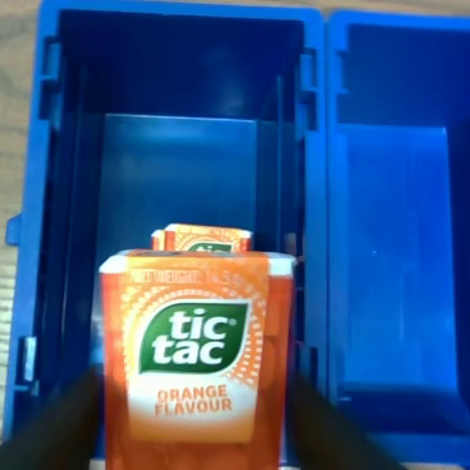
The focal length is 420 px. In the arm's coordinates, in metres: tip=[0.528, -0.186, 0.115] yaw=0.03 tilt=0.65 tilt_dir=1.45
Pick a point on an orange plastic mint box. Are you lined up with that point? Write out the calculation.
Orange plastic mint box: at (193, 366)
Going straight down, the gripper lands at: (186, 392)
Offset right in the image: about 0.001 m
Offset up in the image: about 0.007 m
Image right, in the arm's axes = (cos(yaw), sin(yaw)) = (cos(0.03), sin(0.03)) = (1.000, 0.030)
Image up, in the arm's axes = (-sin(yaw), cos(yaw)) = (-0.030, 1.000)
Move = offset right * image right + offset up * image up = 0.001 * (1.000, 0.030) + 0.007 * (-0.030, 1.000) = (0.001, 0.007) m
New position = tip + move = (0.528, -0.186) + (0.001, 0.007) = (0.529, -0.179) m
Distance to move = sqrt(0.001^2 + 0.007^2) = 0.007 m
Lined up (within 0.02 m)? 0.007 < 0.02, so yes
